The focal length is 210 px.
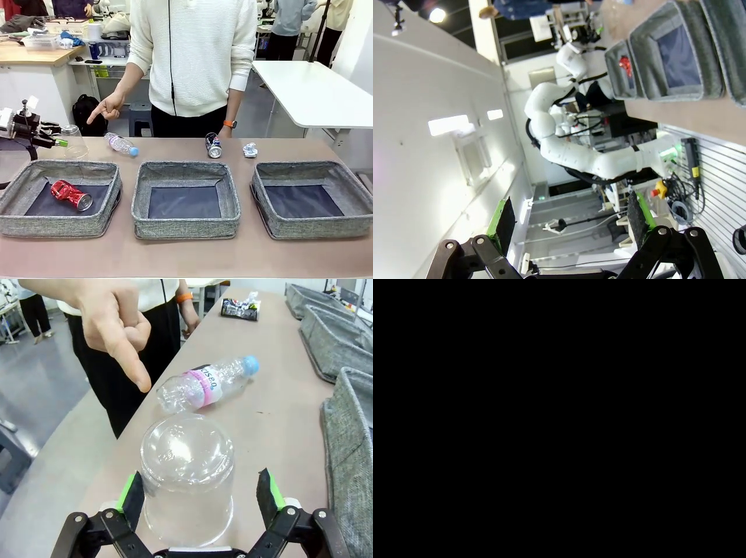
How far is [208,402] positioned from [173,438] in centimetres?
16.0

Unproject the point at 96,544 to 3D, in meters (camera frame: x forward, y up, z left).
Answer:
(0.087, -0.062, 0.046)

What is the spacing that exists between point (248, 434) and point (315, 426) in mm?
111

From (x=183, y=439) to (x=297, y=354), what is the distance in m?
0.41

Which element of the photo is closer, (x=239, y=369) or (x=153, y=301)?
(x=239, y=369)

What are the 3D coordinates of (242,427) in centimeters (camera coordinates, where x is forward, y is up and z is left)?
(27.4, -0.8, -7.1)

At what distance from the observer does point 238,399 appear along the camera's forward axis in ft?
1.02

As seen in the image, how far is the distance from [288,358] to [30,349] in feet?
11.96

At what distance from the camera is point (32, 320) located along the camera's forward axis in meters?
2.29

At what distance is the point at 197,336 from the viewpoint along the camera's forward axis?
1.502ft

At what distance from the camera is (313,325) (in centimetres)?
39.3

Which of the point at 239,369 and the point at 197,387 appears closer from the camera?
the point at 197,387

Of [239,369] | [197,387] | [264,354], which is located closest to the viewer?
[197,387]

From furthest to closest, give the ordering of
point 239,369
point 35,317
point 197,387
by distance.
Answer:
point 35,317, point 239,369, point 197,387

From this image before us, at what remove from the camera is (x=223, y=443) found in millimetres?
123

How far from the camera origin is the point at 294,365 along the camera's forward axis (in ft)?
1.26

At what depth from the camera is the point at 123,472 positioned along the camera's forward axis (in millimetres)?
229

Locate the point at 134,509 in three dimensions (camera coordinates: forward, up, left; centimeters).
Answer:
(11.1, -5.0, 3.1)

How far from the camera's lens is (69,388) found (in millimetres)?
1794

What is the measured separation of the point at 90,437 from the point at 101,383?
101.4cm

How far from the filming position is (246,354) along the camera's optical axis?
40.5cm

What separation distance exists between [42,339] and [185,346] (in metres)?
3.50

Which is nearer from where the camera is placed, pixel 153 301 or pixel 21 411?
pixel 153 301
